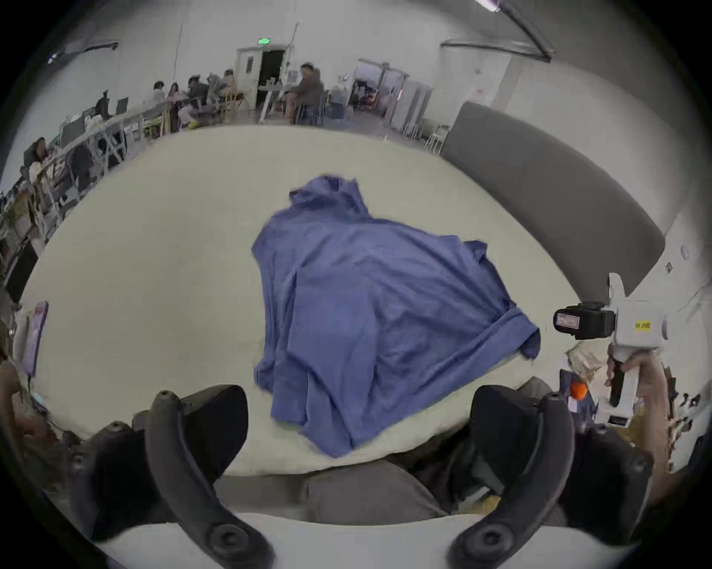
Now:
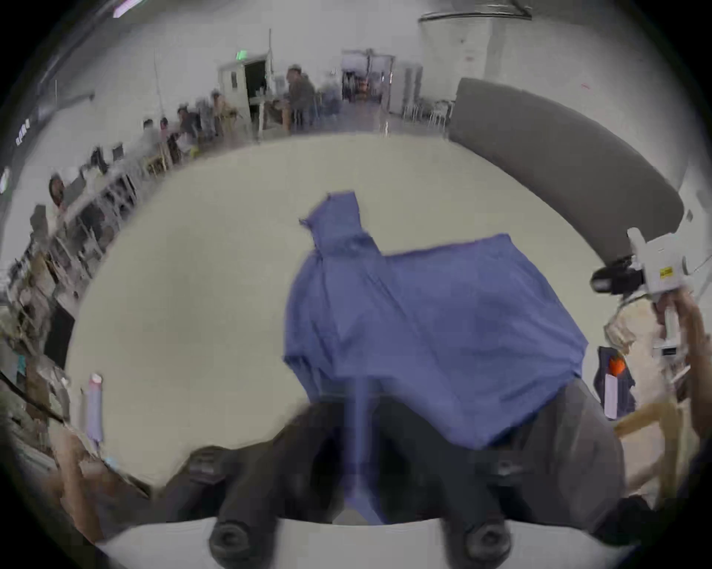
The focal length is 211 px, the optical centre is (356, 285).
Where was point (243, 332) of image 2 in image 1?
[192, 278]
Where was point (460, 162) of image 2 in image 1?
[448, 176]
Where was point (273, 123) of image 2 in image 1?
[275, 114]
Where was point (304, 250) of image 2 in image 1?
[276, 214]
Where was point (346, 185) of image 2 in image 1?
[333, 170]
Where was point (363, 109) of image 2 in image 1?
[366, 119]
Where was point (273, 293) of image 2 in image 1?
[233, 246]
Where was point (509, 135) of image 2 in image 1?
[501, 160]
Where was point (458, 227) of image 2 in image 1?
[435, 225]
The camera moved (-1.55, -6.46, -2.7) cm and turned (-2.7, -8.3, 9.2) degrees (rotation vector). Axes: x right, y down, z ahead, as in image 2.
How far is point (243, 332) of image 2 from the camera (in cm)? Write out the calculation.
In image 1: (192, 278)
Lens distortion: too large to triangulate
Depth ≈ 30.9 cm
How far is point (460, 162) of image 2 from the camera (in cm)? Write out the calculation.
In image 1: (448, 176)
Lens distortion: too large to triangulate
Depth ≈ 86.2 cm
